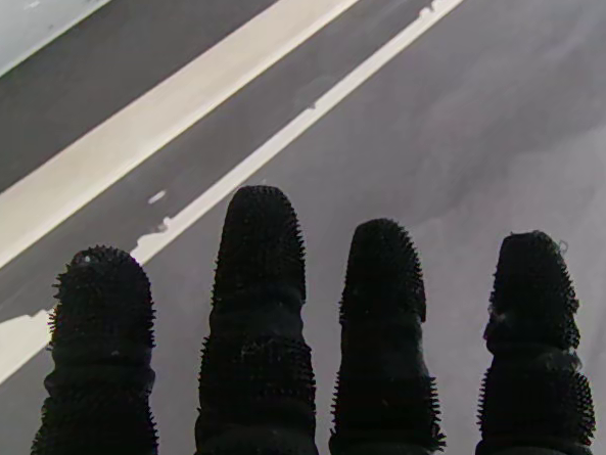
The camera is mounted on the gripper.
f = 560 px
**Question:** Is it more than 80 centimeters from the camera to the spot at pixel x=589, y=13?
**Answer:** No

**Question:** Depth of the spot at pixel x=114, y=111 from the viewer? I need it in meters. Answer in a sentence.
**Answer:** The range from the camera to the spot at pixel x=114, y=111 is 0.44 meters.

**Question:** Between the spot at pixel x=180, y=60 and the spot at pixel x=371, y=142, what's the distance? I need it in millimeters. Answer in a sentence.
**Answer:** A string stretched from the spot at pixel x=180, y=60 to the spot at pixel x=371, y=142 would measure 175 millimeters.

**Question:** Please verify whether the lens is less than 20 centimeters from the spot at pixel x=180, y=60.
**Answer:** No

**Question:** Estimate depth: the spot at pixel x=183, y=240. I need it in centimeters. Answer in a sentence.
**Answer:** In this image, the depth of the spot at pixel x=183, y=240 is roughly 46 centimeters.

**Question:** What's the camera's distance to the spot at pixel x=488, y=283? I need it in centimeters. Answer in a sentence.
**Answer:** Seen from the camera, the spot at pixel x=488, y=283 lies at a depth of 54 centimeters.

